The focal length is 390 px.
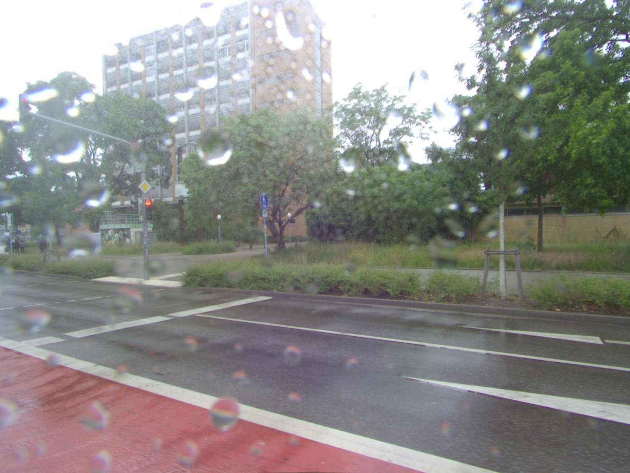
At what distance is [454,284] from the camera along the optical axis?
903cm

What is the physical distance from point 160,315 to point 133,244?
1209 inches

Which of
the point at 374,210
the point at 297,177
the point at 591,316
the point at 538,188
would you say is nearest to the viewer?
the point at 591,316

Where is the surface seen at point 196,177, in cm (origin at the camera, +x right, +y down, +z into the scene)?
(-555, -267, 1804)

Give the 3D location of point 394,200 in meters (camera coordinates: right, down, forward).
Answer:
(4.66, -2.04, 22.86)

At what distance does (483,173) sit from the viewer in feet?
28.7

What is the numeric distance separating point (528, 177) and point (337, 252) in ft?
28.5

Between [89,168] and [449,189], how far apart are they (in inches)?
1495

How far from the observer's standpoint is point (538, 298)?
8018 millimetres

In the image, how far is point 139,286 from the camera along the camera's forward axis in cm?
1357

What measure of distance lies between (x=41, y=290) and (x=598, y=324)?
15127 millimetres

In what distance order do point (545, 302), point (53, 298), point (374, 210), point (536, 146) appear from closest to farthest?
point (545, 302)
point (536, 146)
point (53, 298)
point (374, 210)

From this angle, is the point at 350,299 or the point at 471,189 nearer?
the point at 350,299

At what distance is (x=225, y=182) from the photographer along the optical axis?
20.8 meters

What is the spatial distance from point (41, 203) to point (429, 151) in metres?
19.8

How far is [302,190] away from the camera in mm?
24651

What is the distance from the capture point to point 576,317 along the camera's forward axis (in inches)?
289

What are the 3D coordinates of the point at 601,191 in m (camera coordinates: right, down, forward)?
(8.51, -1.28, 11.78)

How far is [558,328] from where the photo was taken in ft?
24.7

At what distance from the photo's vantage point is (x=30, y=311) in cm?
867

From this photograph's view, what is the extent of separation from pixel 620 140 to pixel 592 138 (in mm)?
1329

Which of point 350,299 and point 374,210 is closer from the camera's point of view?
point 350,299

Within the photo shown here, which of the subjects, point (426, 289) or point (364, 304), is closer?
point (364, 304)
